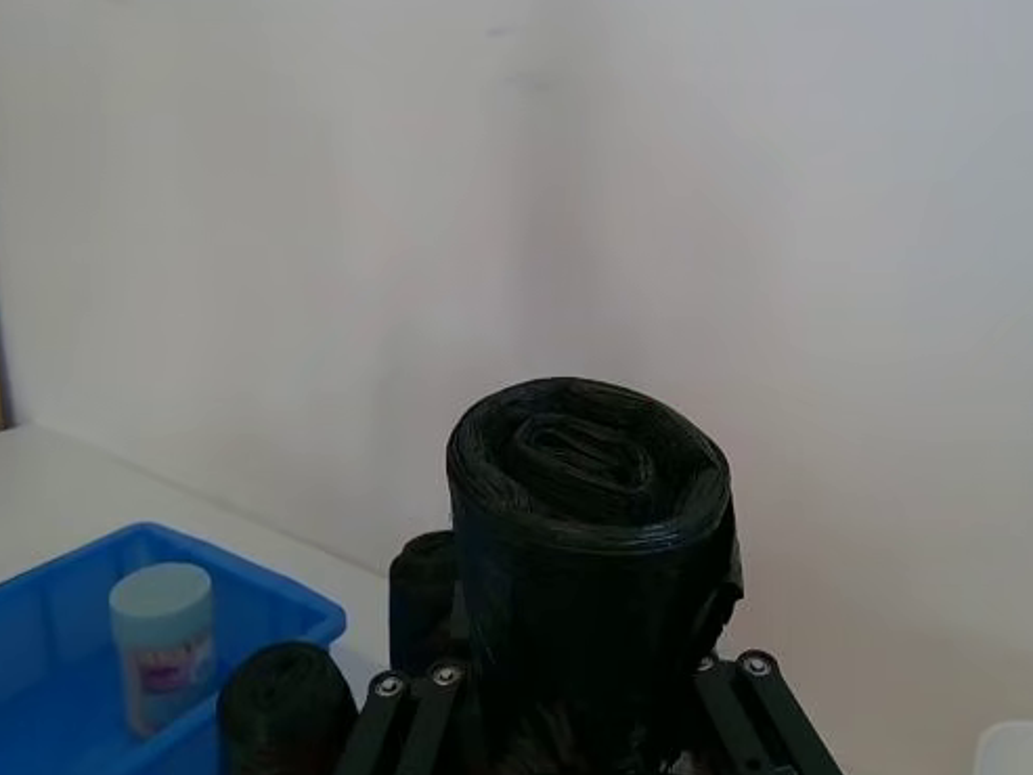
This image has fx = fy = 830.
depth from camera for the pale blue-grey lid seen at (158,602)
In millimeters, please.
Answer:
414 millimeters
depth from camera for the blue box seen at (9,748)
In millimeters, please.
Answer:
422 millimeters
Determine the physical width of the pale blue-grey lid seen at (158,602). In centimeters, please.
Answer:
4.8 centimeters
